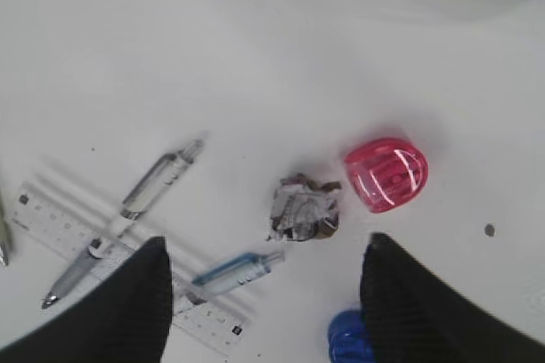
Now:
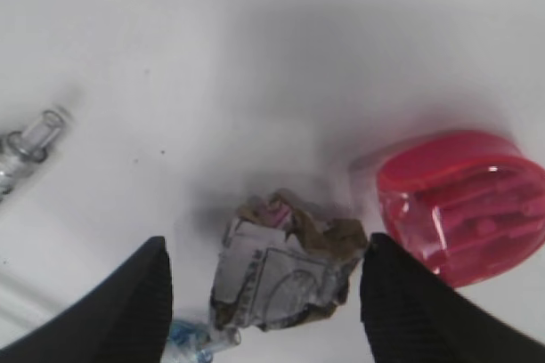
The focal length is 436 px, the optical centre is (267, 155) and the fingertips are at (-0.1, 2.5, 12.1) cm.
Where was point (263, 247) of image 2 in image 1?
[293, 194]
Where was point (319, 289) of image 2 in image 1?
[318, 206]
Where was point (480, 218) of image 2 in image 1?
[393, 175]
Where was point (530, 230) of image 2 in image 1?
[416, 179]
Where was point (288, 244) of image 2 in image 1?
[304, 189]
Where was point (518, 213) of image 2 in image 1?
[410, 172]
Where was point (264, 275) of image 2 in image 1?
[294, 204]
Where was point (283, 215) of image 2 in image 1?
[302, 181]
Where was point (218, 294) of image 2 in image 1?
[273, 215]
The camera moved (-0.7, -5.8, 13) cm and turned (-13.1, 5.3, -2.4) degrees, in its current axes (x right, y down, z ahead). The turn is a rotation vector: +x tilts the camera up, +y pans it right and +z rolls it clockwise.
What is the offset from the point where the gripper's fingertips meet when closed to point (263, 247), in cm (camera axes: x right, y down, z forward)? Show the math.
In image 1: (293, 194)
Lens distortion: small
Without the rotation = (293, 194) rotated by (13.1, -5.3, 2.4) degrees = (253, 94)
Disparity in y = 94 - 247 = -153 px
Pixels from centre = 94 - 155 = -61 px
Depth = (focal length * move down - pixels from centre * move ahead) / disparity = (436 * (-5.8) - (-61) * 13) / (-153) = (-2528.8 - (-793)) / (-153) = -1735.8 / (-153) = 11.3 cm
Right of the camera = (x - centre x) * depth / focal length = (263 - 267) * 11.3 / 436 = -0.1 cm
Down from the camera = (y - centre y) * depth / focal length = (247 - 155) * 11.3 / 436 = 2.4 cm
Offset = (right, down, depth) - fingertips = (-0.1, 2.4, 11.3) - (-0.1, 2.5, 12.1) = (0.0, -0.1, -0.8) cm
Would the fingertips close on that exact spot? yes
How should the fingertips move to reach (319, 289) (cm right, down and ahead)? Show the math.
In image 1: (318, 206)
Lens distortion: small
Without the rotation = (318, 206) rotated by (13.1, -5.3, 2.4) degrees = (277, 107)
Disparity in y = 107 - 289 = -182 px
Pixels from centre = 107 - 155 = -48 px
Depth = (focal length * move down - pixels from centre * move ahead) / disparity = (436 * (-5.8) - (-48) * 13) / (-182) = (-2528.8 - (-624)) / (-182) = -1904.8 / (-182) = 10.5 cm
Right of the camera = (x - centre x) * depth / focal length = (319 - 267) * 10.5 / 436 = 1.3 cm
Down from the camera = (y - centre y) * depth / focal length = (289 - 155) * 10.5 / 436 = 3.2 cm
Offset = (right, down, depth) - fingertips = (1.3, 3.2, 10.5) - (-0.1, 2.5, 12.1) = (1.4, 0.7, -1.6) cm
Would the fingertips close on that exact spot? yes
